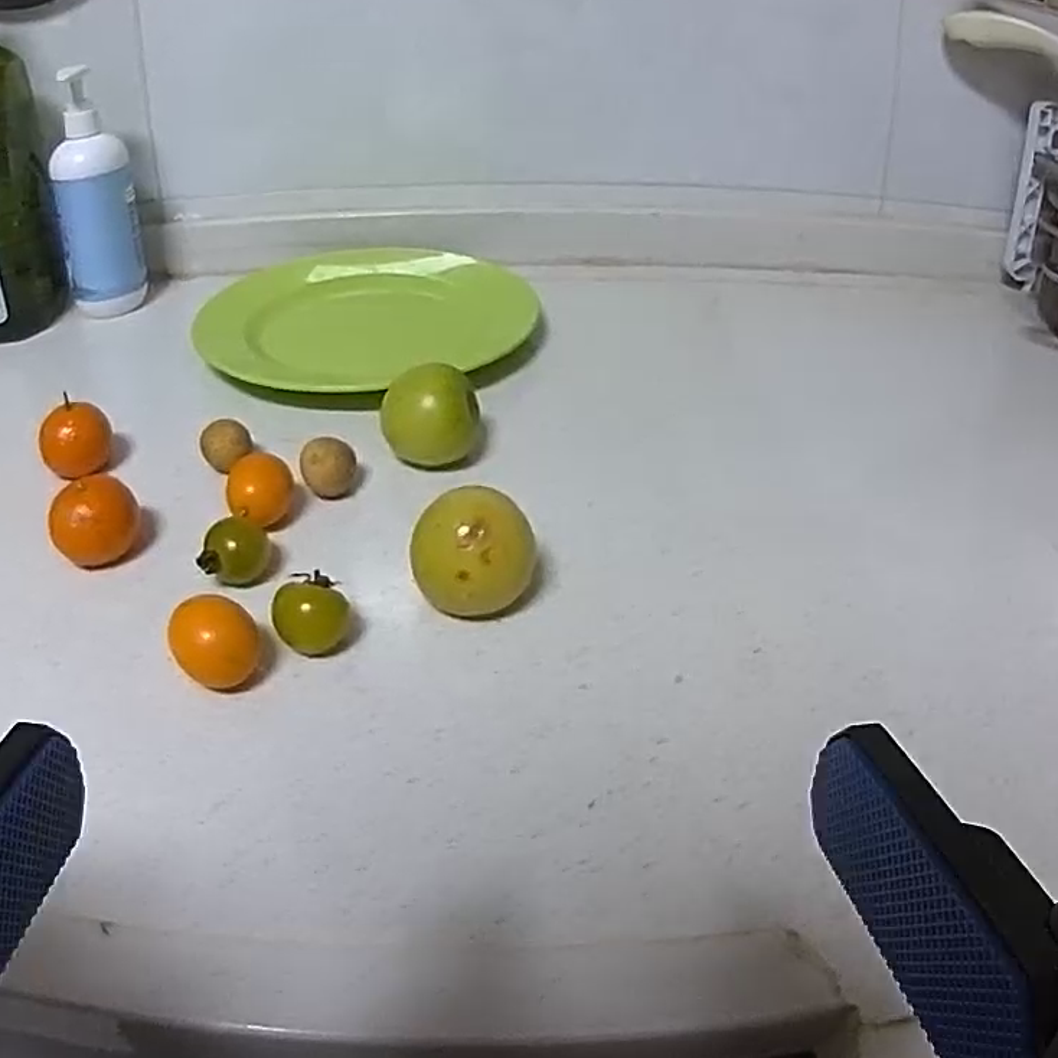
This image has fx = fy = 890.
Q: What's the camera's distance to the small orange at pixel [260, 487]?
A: around 387 millimetres
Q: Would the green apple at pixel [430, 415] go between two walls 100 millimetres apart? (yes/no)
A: yes
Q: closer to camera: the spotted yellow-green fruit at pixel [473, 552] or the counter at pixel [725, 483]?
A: the spotted yellow-green fruit
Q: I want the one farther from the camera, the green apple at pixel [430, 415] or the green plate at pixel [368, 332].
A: the green plate
